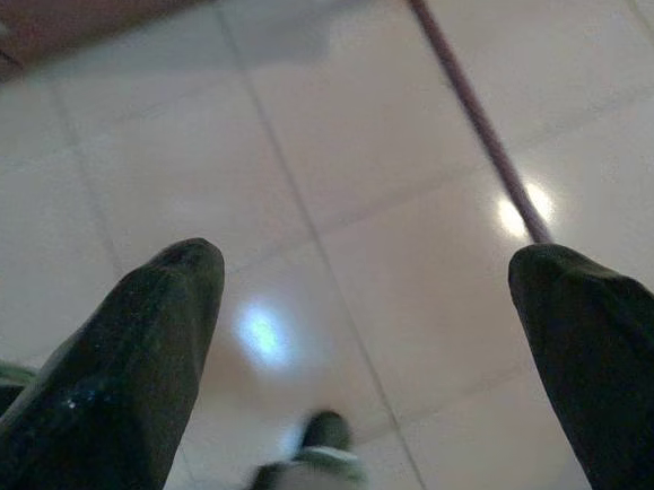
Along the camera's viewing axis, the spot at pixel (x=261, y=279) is 0.662 metres out.
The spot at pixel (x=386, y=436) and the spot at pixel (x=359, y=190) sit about 0.351 metres from each other.
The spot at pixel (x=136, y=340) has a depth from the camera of 0.063 metres.
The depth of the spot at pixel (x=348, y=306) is 0.650 metres.
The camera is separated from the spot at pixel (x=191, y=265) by 0.085 metres.
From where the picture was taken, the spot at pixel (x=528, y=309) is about 0.095 metres away.
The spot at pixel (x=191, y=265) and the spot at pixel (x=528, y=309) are 0.070 metres apart.
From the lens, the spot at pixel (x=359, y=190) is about 0.675 metres away.
